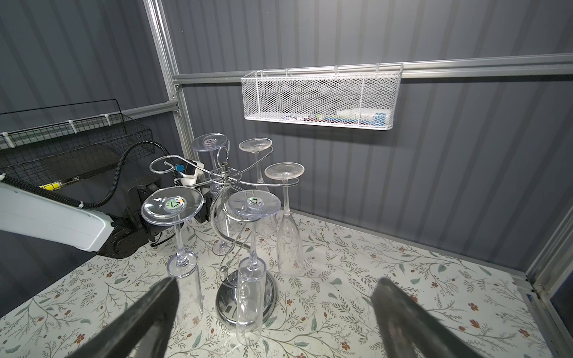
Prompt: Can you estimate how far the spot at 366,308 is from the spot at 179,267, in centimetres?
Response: About 41.5 centimetres.

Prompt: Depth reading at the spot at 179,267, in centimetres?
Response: Somewhere near 30.5 centimetres.

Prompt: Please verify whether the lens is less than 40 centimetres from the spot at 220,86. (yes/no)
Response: no

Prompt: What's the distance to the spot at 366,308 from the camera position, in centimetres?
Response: 45.9 centimetres.

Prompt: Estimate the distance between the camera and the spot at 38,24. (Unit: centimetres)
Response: The camera is 51.2 centimetres from the spot at 38,24.

